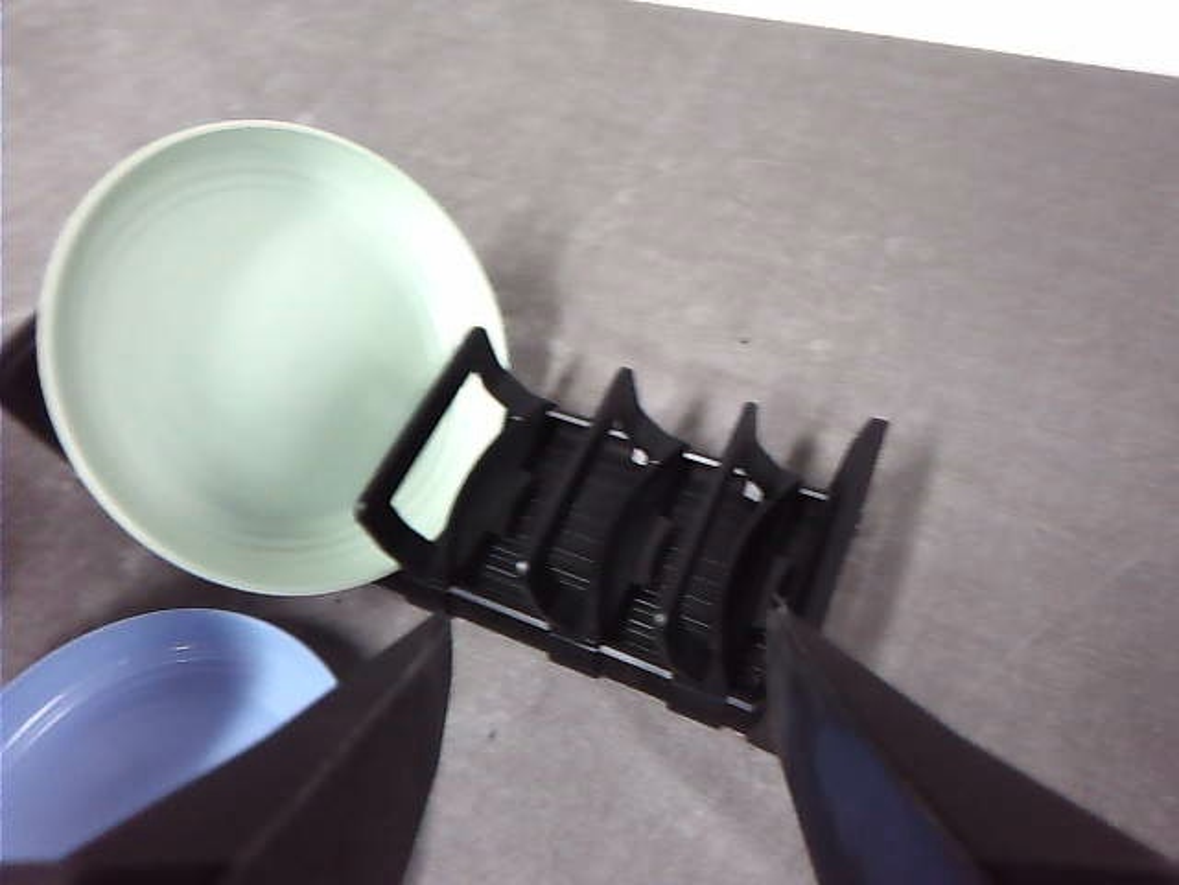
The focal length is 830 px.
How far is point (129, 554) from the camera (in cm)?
42.2
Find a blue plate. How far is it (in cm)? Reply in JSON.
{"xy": [137, 708], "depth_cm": 37.2}
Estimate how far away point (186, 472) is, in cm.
33.3
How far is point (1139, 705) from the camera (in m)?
0.331
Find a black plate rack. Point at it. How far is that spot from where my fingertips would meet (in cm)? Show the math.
Where the fingertips would meet: pixel (610, 639), depth ≈ 12.3 cm
Black plate rack: pixel (632, 554), depth ≈ 37.4 cm
Ahead = object depth − fingertip depth = 37.4 − 12.3 = 25.1 cm
Right of the fingertips ≈ 1.2 cm
Down from the fingertips ≈ 2.2 cm
Total distance = √(ahead² + right² + down²) = √(25.1² + 1.2² + 2.2²) = 25.2 cm
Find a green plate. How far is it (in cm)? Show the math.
Pixel: (260, 294)
Edge pixels: (152, 547), (359, 148)
Apparent size = √((359 − 152)² + (547 − 148)²) = 449 px
Real size ≈ 19.2 cm
Distance from the camera = focal length × real size ÷ apparent size = 830 × 19.2 ÷ 449 = 35.5 cm
